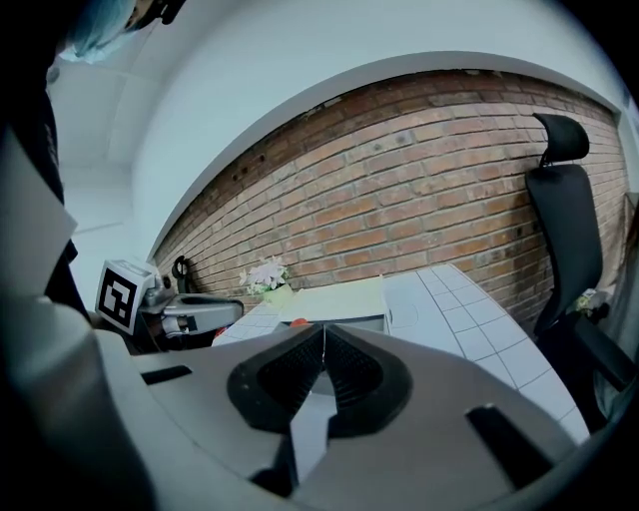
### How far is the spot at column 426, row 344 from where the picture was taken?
20.8 centimetres.

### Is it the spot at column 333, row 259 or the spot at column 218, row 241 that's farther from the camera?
The spot at column 218, row 241.

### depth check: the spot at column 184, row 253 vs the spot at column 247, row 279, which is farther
The spot at column 184, row 253.

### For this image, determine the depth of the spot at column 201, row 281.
104.2 centimetres.

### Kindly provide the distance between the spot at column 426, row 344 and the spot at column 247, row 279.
57.4 centimetres.

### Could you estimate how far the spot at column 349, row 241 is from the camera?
54.6 centimetres.

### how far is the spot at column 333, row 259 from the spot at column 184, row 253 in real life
134.3 centimetres.

